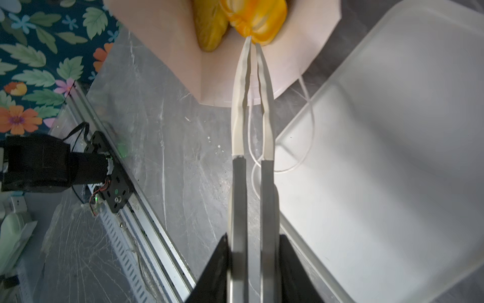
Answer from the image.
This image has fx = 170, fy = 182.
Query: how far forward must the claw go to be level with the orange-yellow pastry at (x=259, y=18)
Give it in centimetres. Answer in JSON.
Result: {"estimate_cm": 19.0}
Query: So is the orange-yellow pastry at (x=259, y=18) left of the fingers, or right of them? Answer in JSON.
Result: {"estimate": "right"}
